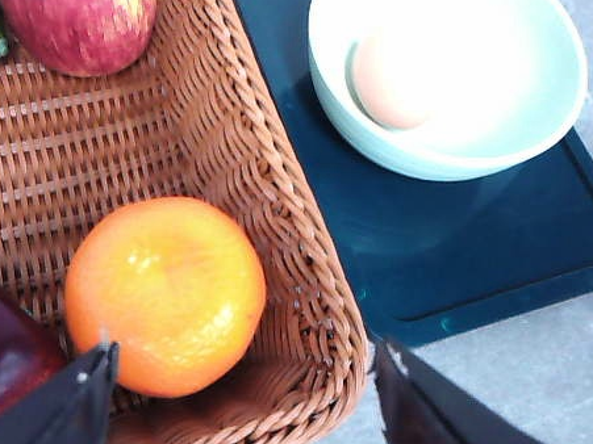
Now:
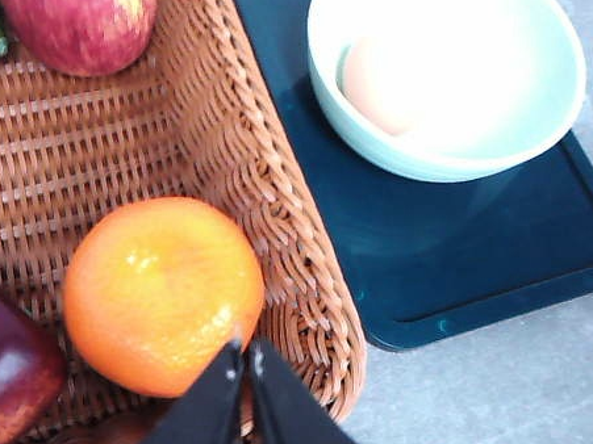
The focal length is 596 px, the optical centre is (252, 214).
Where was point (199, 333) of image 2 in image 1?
[200, 332]
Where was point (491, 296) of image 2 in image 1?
[493, 294]
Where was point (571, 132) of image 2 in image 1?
[573, 130]
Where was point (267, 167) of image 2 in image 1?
[268, 166]
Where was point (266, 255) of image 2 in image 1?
[267, 255]
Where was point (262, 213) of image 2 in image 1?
[263, 212]
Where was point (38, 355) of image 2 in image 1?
[39, 355]
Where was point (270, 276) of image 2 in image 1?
[271, 276]
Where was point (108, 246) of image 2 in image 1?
[108, 246]
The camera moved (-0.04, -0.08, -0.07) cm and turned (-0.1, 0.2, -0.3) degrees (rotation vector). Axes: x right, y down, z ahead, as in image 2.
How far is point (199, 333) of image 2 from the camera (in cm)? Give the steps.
Match in image 1: (200, 332)
Lens distortion: small
With the camera's turn undone = (200, 332) rotated by (0.1, -0.2, 0.3) degrees = (197, 331)
Shift in x = 197 − 199 = -2 px, too small to triangulate
Depth ≈ 21.0 cm
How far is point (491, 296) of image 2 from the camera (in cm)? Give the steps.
Match in image 1: (493, 294)
Lens distortion: small
With the camera's turn undone = (493, 294) rotated by (0.1, -0.2, 0.3) degrees = (490, 294)
Shift in y = 294 − 296 = -2 px, too small to triangulate
Depth ≈ 30.6 cm
